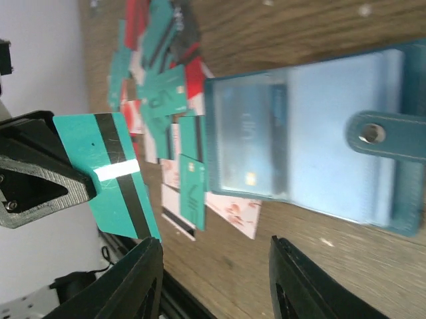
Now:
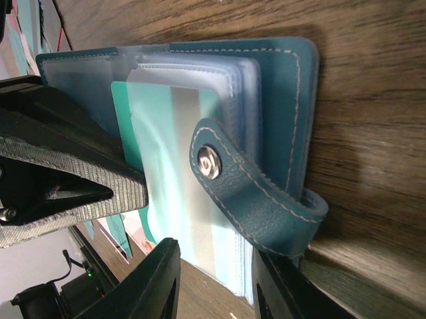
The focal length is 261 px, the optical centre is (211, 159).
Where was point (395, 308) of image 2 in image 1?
out of view
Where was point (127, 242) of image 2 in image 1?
[203, 215]
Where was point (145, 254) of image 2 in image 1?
[228, 220]
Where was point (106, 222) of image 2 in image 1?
[178, 203]
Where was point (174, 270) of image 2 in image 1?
on the gripper
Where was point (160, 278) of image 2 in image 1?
on the gripper
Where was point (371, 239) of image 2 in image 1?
out of view
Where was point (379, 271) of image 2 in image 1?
out of view
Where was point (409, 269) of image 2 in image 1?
out of view
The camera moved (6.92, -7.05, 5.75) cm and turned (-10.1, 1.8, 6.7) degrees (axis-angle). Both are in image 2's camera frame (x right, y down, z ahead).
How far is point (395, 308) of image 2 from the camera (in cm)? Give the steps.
In image 1: out of view, so can't triangulate
Depth: about 6.8 cm
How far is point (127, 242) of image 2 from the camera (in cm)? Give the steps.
In image 1: (203, 215)
Lens distortion: small
With the camera's turn undone = (203, 215) rotated by (10.1, -1.8, -6.7) degrees = (199, 169)
Parallax in y = 169 - 242 = -73 px
Pixels from centre = 169 - 159 = 10 px
Depth = (focal length * move down - pixels from centre * move ahead) / parallax = (261 * (-7.05) - 10 * 5.75) / (-73) = (-1840.05 - 57.5) / (-73) = -1897.55 / (-73) = 26.0 cm
